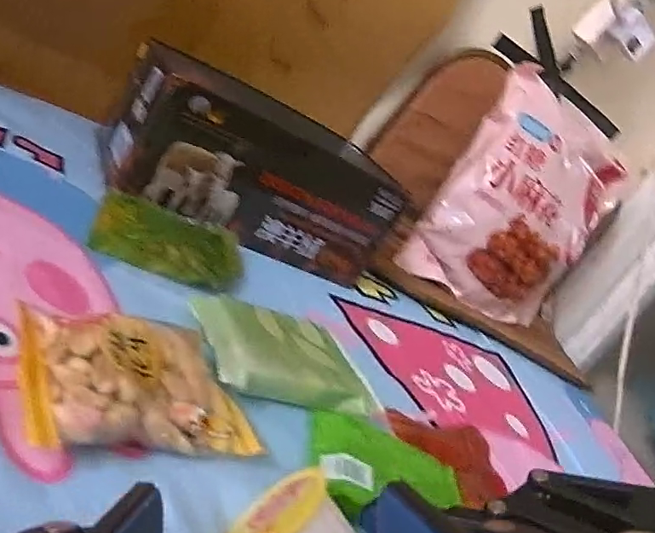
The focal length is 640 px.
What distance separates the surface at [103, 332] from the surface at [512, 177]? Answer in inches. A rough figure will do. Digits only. 18
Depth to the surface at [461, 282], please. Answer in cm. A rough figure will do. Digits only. 61
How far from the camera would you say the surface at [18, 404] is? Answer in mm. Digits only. 187
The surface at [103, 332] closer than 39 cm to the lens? yep
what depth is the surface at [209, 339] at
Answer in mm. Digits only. 265
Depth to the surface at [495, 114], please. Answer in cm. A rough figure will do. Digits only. 57
